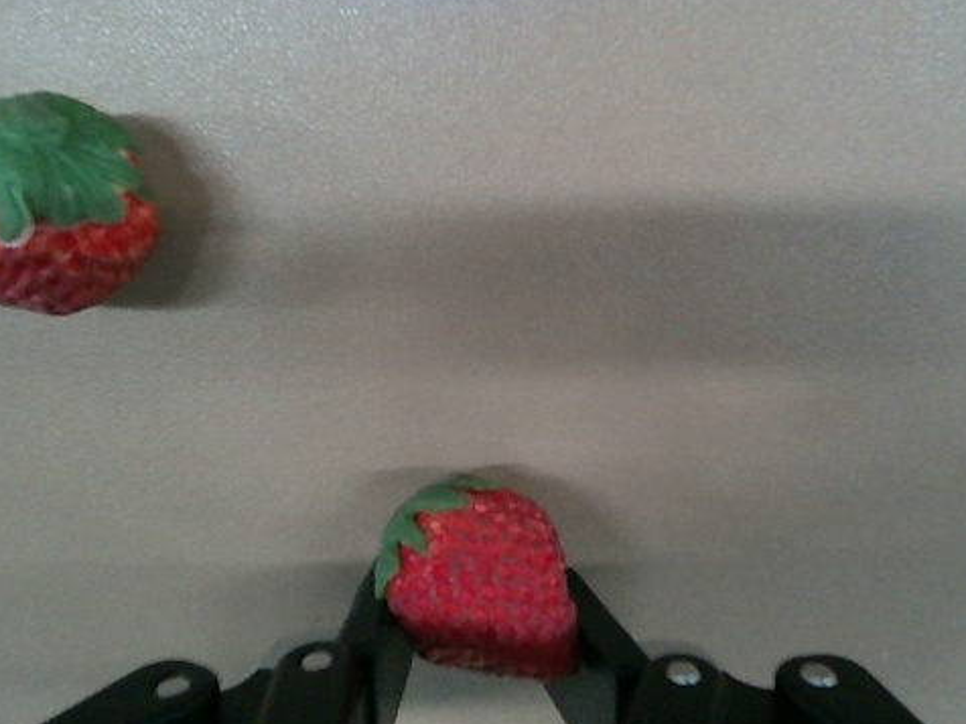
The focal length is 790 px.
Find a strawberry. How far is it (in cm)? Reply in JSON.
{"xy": [477, 585], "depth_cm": 13.2}
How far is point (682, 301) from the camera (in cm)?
14.6
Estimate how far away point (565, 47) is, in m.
0.135
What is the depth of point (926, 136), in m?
0.140
